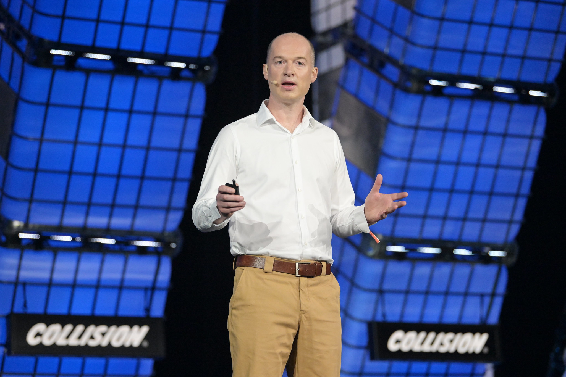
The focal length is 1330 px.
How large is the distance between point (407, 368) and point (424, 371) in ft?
1.04

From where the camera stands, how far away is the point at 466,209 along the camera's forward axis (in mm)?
20187

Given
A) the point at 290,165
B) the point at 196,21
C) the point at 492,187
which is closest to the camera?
the point at 290,165

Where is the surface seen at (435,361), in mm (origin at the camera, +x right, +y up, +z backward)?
(2128, -2407, -18500)

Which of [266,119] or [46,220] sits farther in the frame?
[46,220]

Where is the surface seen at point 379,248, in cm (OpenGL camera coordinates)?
(141, -89, -1945)

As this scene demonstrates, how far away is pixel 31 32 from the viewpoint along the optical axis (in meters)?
15.9

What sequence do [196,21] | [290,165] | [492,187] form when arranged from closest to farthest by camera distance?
[290,165], [196,21], [492,187]

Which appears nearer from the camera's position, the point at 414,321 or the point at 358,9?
the point at 358,9

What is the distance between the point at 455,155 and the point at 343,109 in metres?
1.78

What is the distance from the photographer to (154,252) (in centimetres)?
1837

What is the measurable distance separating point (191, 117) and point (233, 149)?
1208cm

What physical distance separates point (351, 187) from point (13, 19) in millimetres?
10468

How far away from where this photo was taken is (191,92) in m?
17.5

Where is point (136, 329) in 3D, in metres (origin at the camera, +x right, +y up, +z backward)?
(-1.96, -1.89, -17.75)

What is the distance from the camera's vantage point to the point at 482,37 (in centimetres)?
1819

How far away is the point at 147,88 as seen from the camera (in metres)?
17.5

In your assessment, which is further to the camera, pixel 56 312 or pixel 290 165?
pixel 56 312

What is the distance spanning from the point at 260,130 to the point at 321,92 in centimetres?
1387

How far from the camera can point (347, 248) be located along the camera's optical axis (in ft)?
67.4

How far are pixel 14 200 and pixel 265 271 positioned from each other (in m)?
12.7

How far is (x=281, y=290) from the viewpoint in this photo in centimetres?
545

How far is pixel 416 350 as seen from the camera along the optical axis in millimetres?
18484
